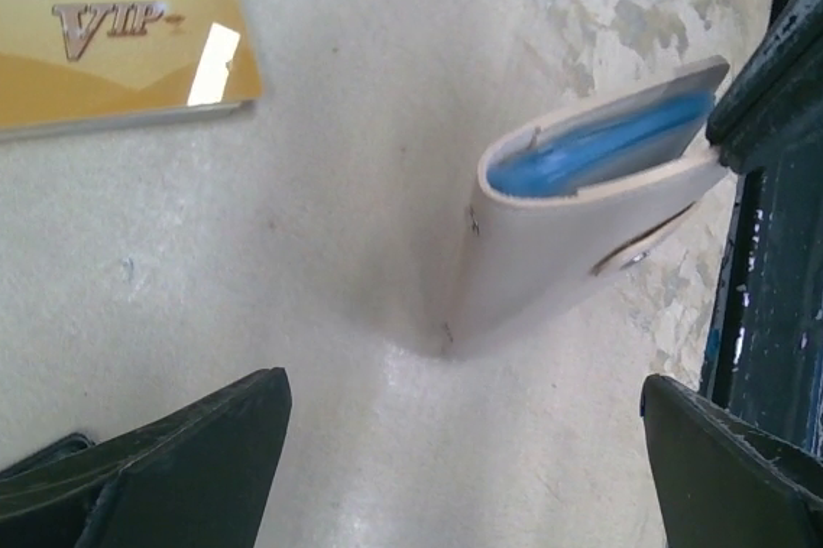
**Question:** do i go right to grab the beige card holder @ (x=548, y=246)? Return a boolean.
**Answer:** True

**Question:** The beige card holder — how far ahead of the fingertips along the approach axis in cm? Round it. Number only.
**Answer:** 2

